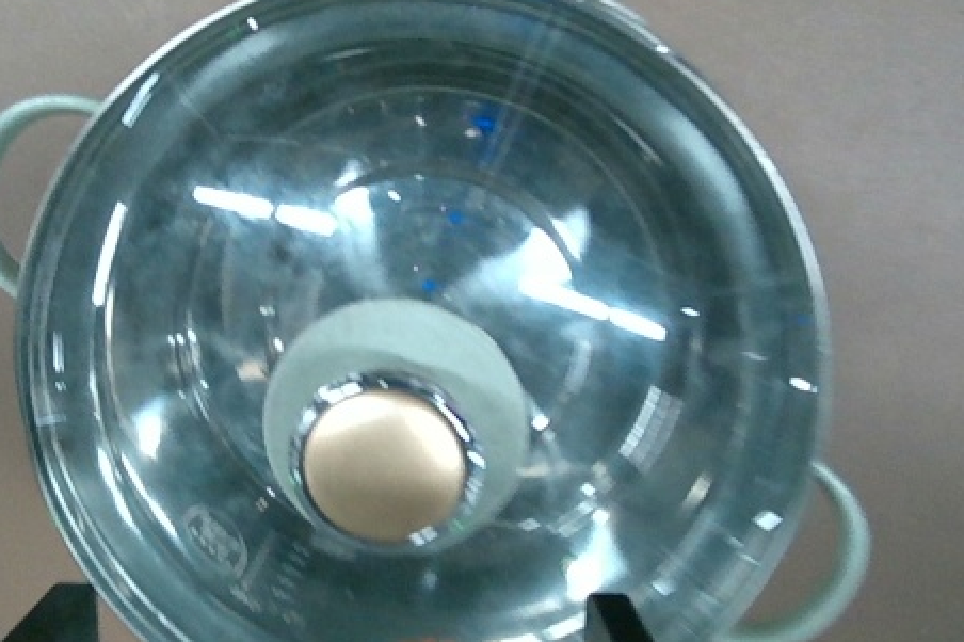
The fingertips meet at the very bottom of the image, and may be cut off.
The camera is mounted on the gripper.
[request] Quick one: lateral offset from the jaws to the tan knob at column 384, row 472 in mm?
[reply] Right by 8 mm.
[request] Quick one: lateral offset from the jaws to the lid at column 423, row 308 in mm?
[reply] Right by 17 mm.
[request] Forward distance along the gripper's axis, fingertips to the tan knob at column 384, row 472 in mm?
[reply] Around 22 mm.
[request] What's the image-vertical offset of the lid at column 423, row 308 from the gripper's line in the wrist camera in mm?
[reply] Up by 62 mm.
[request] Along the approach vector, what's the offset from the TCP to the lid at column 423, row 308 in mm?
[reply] Around 45 mm.
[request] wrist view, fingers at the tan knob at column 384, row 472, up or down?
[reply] Up.
